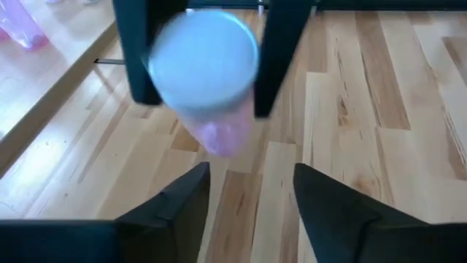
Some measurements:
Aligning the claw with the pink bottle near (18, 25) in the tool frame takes 0.20 meters left and 0.07 meters up.
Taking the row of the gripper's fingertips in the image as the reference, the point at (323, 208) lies below it.
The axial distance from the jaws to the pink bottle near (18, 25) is 0.12 meters.
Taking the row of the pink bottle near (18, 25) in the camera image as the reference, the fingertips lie below it.
